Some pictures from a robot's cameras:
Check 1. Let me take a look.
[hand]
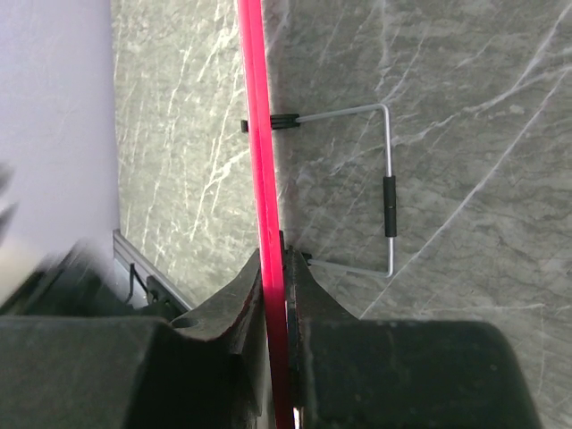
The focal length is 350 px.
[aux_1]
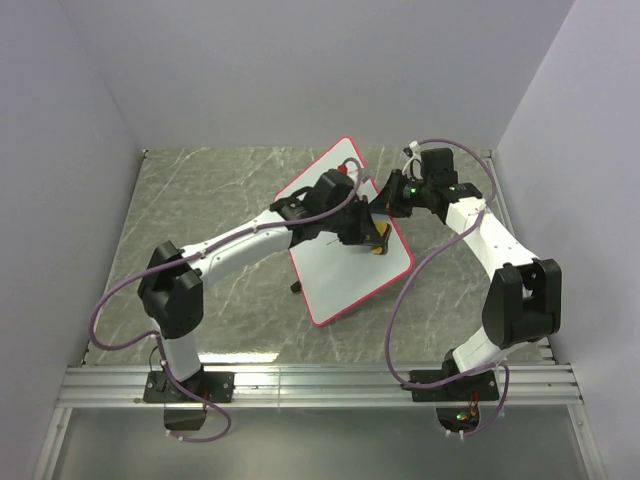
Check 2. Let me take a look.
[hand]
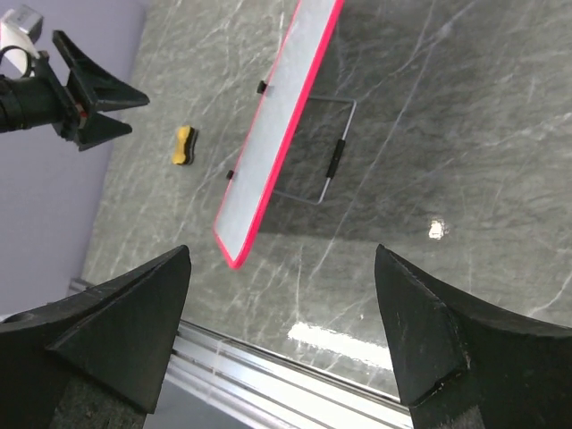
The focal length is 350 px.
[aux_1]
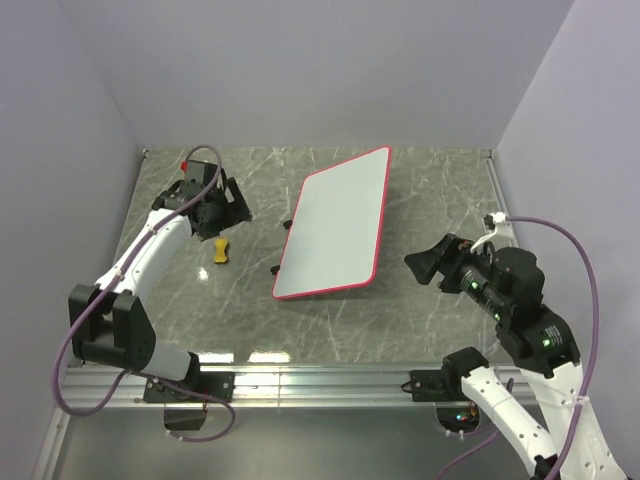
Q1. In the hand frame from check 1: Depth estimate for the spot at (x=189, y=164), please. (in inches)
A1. approx. 21.1 inches

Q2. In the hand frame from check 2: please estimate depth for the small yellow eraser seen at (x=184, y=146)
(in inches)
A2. approx. 25.3 inches

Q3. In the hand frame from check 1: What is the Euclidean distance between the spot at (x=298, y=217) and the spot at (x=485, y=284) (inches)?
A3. approx. 7.7 inches

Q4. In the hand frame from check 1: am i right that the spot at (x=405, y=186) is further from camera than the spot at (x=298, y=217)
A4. nope

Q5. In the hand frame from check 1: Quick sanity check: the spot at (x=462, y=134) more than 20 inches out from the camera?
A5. nope

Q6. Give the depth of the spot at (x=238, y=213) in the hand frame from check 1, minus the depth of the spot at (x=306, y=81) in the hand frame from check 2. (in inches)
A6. 8.4 inches

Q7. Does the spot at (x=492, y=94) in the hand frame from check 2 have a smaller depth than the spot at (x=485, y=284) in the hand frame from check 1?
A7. nope

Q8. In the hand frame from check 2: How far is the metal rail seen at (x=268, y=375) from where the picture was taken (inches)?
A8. approx. 18.2 inches

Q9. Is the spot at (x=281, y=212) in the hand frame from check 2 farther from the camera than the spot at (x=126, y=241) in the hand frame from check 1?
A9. nope

